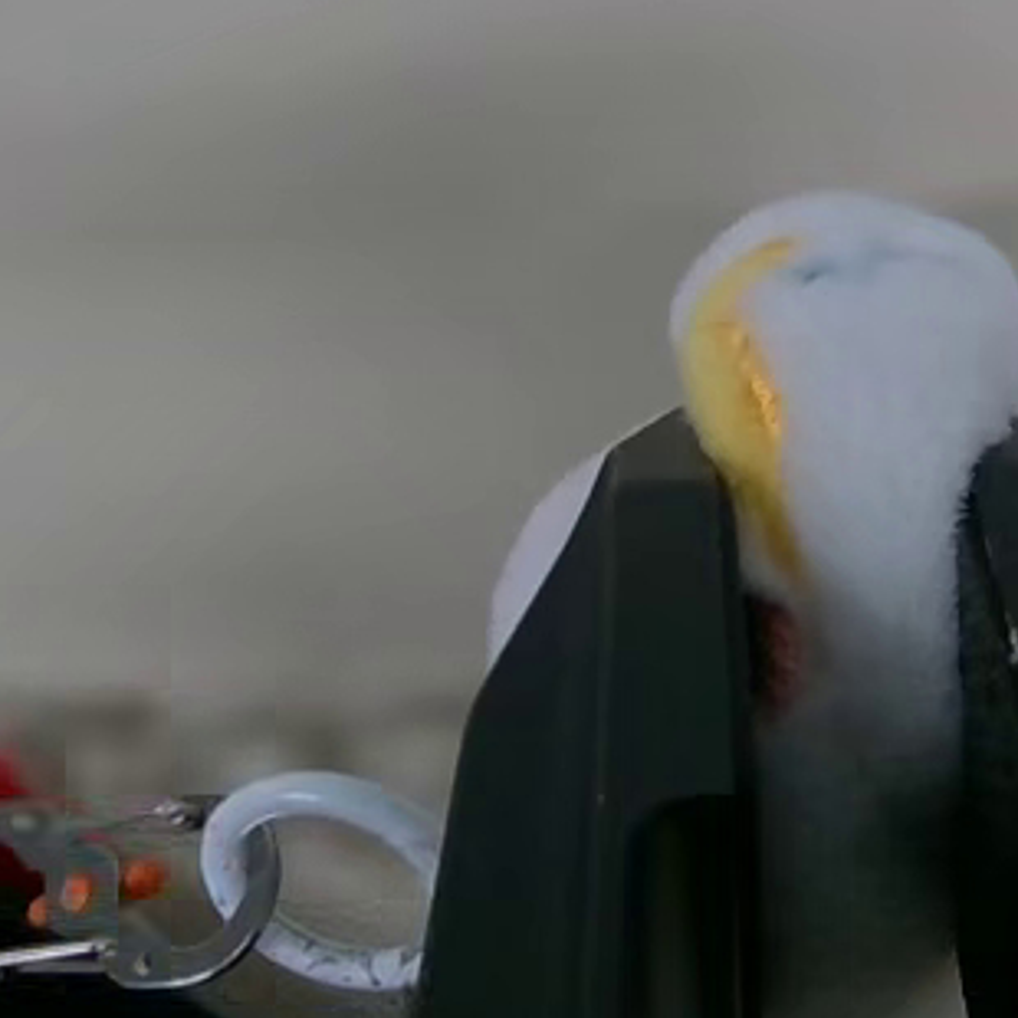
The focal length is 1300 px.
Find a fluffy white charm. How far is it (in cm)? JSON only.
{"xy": [852, 330], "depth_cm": 7.8}
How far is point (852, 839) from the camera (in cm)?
7.0
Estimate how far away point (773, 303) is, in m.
0.08
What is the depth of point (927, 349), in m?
0.08
